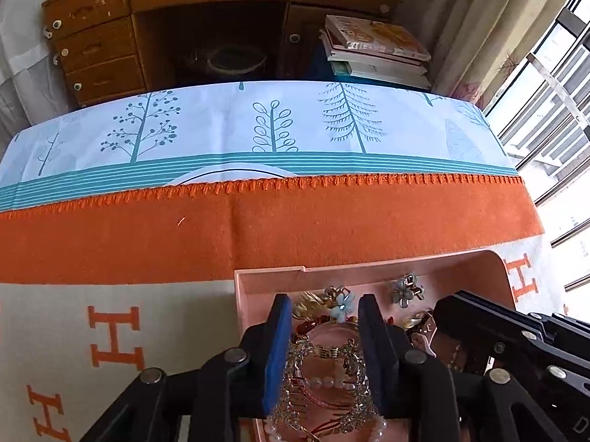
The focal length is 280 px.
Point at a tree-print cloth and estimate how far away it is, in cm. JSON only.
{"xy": [254, 128], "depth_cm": 23.7}
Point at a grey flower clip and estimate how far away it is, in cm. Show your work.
Position in the image: (407, 288)
Opposite edges: (392, 298), (420, 284)
Apparent size = √((420 - 392)² + (298 - 284)²) = 31 px
Physical size ≈ 2.2 cm
Distance = focal length × physical size / apparent size = 280 × 2.2 / 31 = 19.9 cm
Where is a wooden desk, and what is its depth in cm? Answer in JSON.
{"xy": [162, 14], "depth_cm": 65.8}
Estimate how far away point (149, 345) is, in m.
0.15
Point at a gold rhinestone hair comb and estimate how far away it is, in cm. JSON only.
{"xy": [358, 414], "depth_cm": 13.8}
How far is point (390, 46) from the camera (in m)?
0.56
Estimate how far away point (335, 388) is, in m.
0.15
